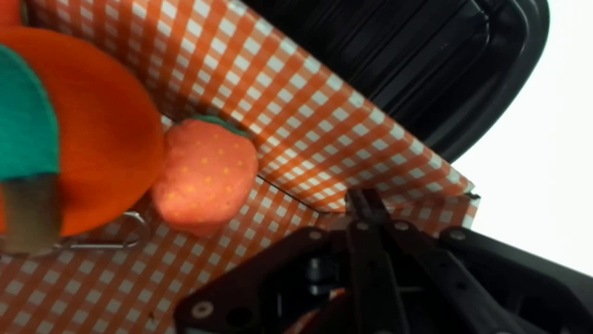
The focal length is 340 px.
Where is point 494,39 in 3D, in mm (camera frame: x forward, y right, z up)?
(191, 110, 72)

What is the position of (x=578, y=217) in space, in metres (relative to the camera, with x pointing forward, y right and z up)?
(0.264, 0.218, -0.038)

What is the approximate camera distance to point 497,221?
0.261 meters

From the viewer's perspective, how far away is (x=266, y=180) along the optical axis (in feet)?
0.725

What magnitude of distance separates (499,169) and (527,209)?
0.048 meters

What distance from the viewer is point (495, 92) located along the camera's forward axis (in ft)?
0.607

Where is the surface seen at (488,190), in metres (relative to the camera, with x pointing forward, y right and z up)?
(0.248, 0.139, -0.017)

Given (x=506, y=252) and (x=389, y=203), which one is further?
(x=389, y=203)

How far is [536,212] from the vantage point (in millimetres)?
259

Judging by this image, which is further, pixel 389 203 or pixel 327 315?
pixel 389 203

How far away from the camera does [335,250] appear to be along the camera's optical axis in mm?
122

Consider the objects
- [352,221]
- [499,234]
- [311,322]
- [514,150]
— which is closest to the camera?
[311,322]

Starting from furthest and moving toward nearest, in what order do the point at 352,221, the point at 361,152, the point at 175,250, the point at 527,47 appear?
the point at 175,250 → the point at 527,47 → the point at 361,152 → the point at 352,221

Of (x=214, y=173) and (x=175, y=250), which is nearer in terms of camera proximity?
(x=214, y=173)

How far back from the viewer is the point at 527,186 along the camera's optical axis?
248 mm

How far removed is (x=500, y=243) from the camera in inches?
4.54

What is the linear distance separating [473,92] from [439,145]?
3.5cm

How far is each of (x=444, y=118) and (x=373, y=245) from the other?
12.3 centimetres

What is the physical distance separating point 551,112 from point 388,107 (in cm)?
10.7

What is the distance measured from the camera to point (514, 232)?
26.8 cm

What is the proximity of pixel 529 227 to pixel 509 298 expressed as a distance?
0.198 meters

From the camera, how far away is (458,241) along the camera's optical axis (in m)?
0.117

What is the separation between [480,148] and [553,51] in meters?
0.069
